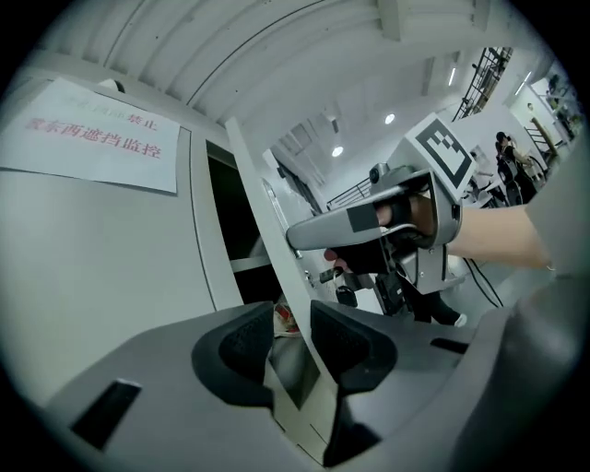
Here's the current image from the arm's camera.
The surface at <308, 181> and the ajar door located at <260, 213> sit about 575 cm from each other.
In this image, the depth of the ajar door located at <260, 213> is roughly 12 cm.
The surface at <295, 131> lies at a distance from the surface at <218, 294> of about 479 cm.
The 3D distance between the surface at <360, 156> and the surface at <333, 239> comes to 687 cm.
